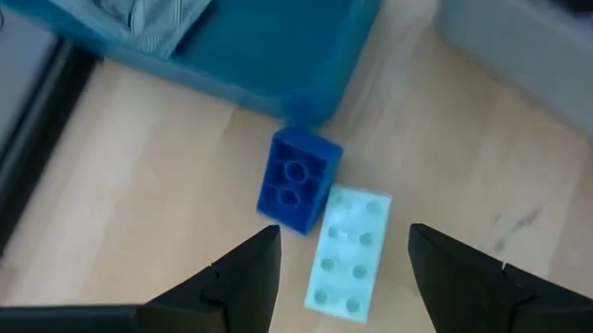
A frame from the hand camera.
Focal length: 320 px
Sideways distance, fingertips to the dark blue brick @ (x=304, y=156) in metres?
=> That's 0.014 metres left.
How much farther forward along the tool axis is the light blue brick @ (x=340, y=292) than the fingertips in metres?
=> That'd be 0.034 metres.
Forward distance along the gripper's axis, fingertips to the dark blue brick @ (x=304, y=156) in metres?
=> Close to 0.057 metres.
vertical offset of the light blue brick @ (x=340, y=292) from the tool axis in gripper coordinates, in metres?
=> Shift 0.053 metres down.
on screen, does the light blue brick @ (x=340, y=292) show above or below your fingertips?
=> The light blue brick @ (x=340, y=292) appears below the fingertips in the 2D image.
